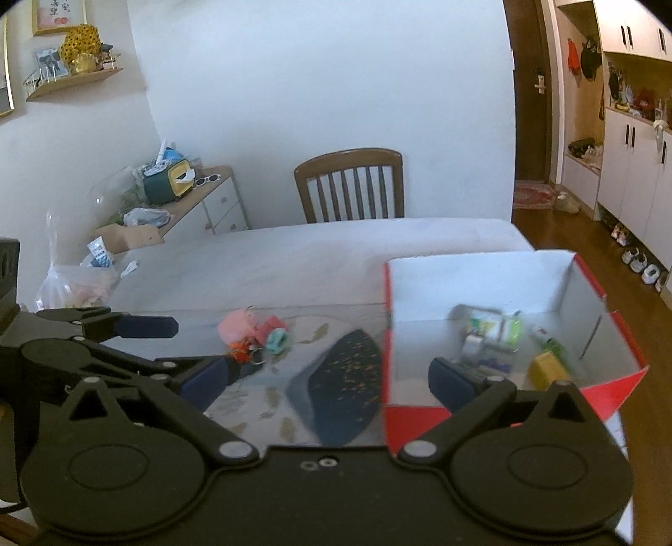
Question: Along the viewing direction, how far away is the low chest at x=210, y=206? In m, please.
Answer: Around 1.151 m.

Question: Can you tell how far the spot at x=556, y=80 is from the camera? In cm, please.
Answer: Close to 172.1 cm.

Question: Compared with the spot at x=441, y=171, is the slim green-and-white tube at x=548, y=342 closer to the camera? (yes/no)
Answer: yes

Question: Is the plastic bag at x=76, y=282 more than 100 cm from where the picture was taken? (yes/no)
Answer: no

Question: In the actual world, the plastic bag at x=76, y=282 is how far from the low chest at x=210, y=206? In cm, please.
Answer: Roughly 66.1 cm.

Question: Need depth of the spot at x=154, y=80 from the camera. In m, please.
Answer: The spot at x=154, y=80 sits about 1.048 m away.

